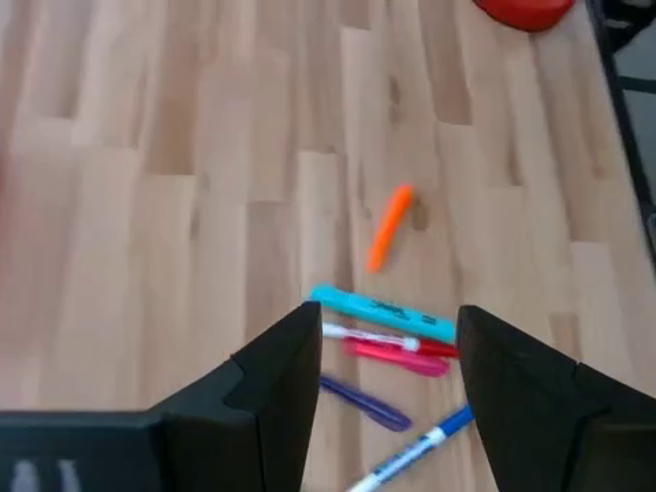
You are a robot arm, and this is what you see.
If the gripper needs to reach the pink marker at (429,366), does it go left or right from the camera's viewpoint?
right
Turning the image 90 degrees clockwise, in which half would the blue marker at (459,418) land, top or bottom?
bottom
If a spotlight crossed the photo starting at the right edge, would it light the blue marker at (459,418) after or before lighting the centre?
before
